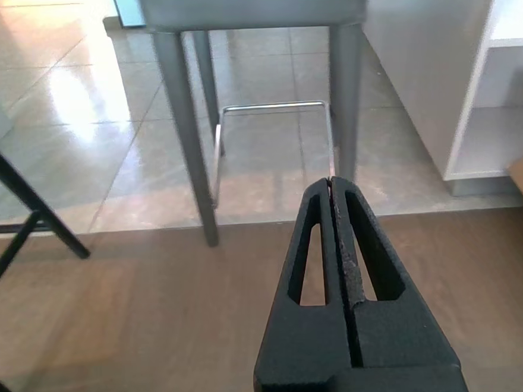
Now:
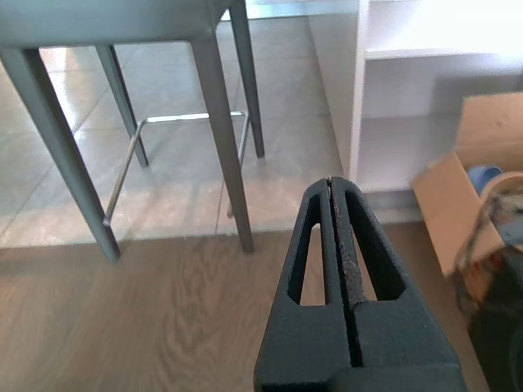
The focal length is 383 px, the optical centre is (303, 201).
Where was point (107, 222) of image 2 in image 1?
[214, 207]
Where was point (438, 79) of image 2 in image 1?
[517, 71]
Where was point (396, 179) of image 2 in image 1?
[489, 165]
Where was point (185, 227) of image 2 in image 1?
[277, 213]
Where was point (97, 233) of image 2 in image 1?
[204, 216]
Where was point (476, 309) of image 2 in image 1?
out of view
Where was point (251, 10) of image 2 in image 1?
hidden
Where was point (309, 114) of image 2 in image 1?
[372, 106]
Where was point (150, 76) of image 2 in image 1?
hidden
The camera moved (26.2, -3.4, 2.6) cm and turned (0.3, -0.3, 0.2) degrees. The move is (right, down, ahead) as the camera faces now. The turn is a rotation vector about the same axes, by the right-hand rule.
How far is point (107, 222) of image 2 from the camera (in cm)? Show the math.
Same point in image 1: (214, 207)
Lens distortion: small
Corrected for the turn = (214, 207) rotated by (-0.3, 0.3, -0.2) degrees = (216, 209)
Parallax in x = 216 − 107 = 109 px
Pixels from centre = 216 − 303 = -87 px
Depth = (focal length × move right − pixels from centre × move ahead) ÷ parallax = (383 × 26.2 − (-87) × 2.6) ÷ 109 = (10034.6 − (-226.2)) ÷ 109 = 10260.8 ÷ 109 = 94.1 cm
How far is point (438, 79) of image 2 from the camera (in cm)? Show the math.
Same point in image 1: (517, 71)
Lens distortion: small
Corrected for the turn = (517, 71) rotated by (-0.3, 0.3, -0.2) degrees = (519, 72)
Parallax in x = 519 − 438 = 81 px
Pixels from centre = 519 − 303 = 216 px
Depth = (focal length × move right − pixels from centre × move ahead) ÷ parallax = (383 × 26.2 − 216 × 2.6) ÷ 81 = (10034.6 − 561.6) ÷ 81 = 9473 ÷ 81 = 117.0 cm
